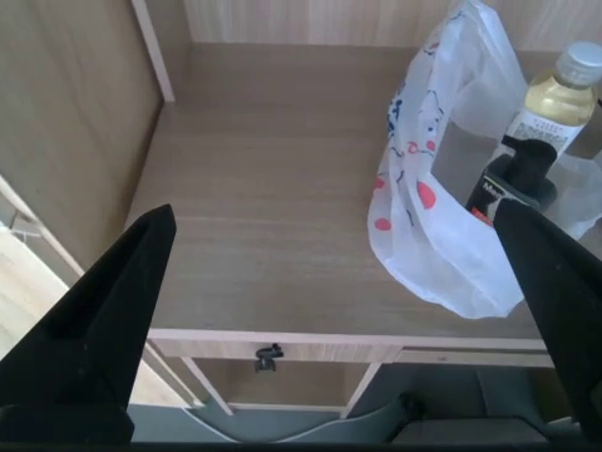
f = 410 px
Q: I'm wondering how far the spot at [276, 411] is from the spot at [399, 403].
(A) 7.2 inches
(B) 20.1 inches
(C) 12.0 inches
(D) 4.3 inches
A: C
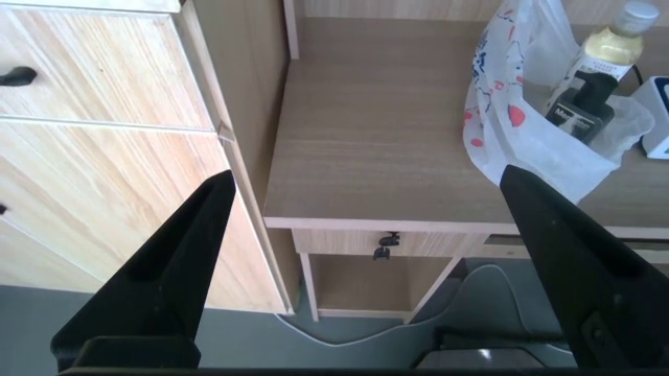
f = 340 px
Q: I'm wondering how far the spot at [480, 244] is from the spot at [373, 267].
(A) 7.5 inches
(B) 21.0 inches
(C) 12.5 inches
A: B
